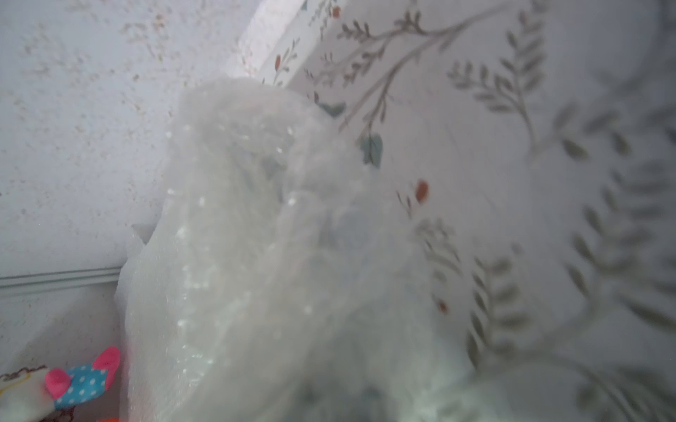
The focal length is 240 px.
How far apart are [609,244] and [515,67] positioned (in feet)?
0.197

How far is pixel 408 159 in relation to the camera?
108mm

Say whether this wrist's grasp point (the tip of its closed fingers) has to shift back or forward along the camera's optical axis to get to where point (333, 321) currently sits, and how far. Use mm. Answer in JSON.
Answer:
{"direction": "back", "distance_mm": 25}

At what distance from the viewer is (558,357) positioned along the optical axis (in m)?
0.072

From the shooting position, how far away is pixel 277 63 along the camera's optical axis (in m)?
0.184

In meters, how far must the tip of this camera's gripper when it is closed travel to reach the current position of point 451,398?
0.048

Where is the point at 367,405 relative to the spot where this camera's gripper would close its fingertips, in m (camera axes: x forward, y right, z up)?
(-0.036, 0.007, 0.004)

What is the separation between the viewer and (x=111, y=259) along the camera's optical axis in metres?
0.568

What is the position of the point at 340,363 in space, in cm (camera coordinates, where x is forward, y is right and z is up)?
(6.9, 0.2, -4.2)

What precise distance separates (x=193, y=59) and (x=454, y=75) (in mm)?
236

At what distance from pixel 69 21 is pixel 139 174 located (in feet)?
0.670

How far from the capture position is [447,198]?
9.6cm

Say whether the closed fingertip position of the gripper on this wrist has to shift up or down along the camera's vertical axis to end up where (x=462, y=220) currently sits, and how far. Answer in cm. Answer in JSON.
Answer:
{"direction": "up", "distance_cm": 4.6}

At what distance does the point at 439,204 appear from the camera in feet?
0.321

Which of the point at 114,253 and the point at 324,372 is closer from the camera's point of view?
the point at 324,372

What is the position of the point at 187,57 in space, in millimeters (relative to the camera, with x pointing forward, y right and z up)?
(219, -137, 130)

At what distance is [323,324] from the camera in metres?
0.070

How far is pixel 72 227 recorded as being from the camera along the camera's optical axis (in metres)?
0.407

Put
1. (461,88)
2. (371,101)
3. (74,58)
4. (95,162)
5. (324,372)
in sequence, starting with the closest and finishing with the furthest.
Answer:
1. (324,372)
2. (461,88)
3. (371,101)
4. (74,58)
5. (95,162)

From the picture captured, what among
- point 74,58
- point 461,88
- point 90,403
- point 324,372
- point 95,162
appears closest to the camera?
point 324,372

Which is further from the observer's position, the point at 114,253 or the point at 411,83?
the point at 114,253

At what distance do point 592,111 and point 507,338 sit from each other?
0.235 feet

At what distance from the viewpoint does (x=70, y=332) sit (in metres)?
0.545

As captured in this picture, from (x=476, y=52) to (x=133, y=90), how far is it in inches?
11.59

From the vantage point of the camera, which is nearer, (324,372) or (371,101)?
(324,372)

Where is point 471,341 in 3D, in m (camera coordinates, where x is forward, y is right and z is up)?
(0.088, 0.051, -0.047)
